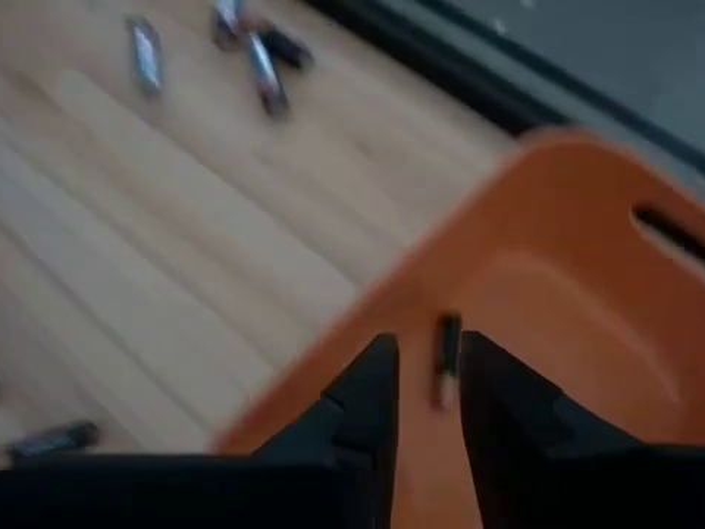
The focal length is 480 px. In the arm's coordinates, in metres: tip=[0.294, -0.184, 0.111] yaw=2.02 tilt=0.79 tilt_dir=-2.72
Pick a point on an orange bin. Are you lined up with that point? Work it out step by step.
Orange bin: pixel (602, 338)
Where the gripper would land if it went straight down: (384, 414)
Gap right in the image ≈ 0.106 m
Gap up in the image ≈ 0.036 m
Image right, in the arm's axes = (cos(yaw), sin(yaw)) = (cos(2.02), sin(2.02)) = (-0.434, 0.901)
Image up, in the arm's axes = (-sin(yaw), cos(yaw)) = (-0.901, -0.434)
Move = gap right · image right + gap up · image up = 0.106 · (-0.434, 0.901) + 0.036 · (-0.901, -0.434) = (-0.078, 0.080) m
Target = tip + move = (0.294, -0.184) + (-0.078, 0.080) = (0.216, -0.104) m
Distance to move = √((-0.078)² + 0.080²) = 0.112 m
Lined up (within 0.02 m)? 0.112 ≥ 0.02, so no
